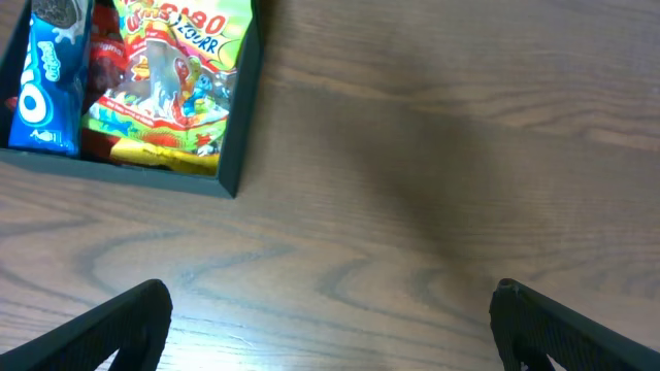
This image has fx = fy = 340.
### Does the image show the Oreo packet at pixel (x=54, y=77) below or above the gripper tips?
above

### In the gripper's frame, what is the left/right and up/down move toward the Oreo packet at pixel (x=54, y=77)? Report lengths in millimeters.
221 millimeters left; 38 millimeters up

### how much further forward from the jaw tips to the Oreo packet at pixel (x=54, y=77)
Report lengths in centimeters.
20.5 centimeters

